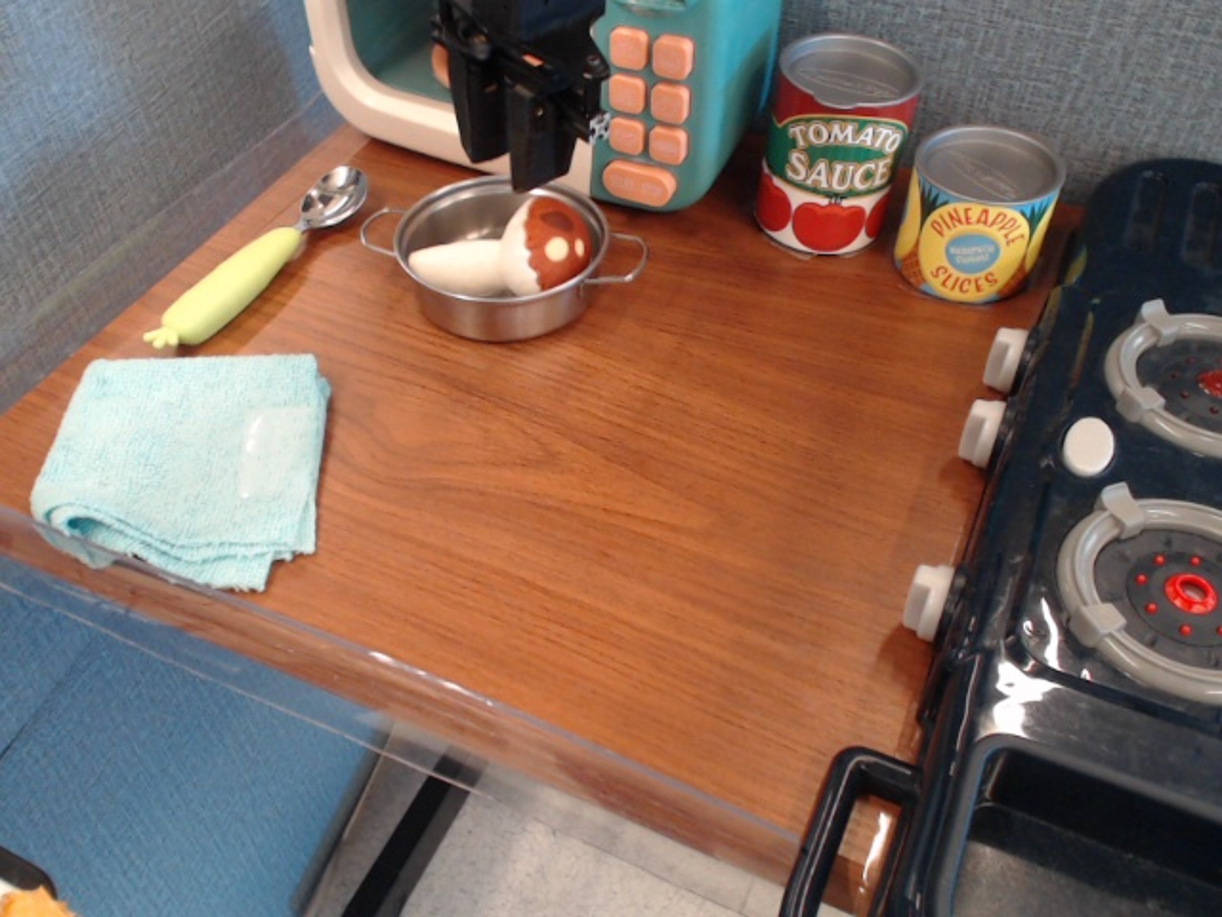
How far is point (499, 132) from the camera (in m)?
0.49
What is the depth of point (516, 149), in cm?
46.2
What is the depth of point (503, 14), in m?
0.43
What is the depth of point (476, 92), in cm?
47.4
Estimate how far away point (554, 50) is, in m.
0.43
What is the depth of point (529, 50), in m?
0.43
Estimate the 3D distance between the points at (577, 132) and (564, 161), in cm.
4.1
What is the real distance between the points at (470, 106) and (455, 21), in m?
0.04
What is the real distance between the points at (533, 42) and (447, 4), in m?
0.06
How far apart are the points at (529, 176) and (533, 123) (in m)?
0.03
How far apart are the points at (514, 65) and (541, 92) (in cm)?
2.8
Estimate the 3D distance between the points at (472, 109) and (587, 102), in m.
0.07
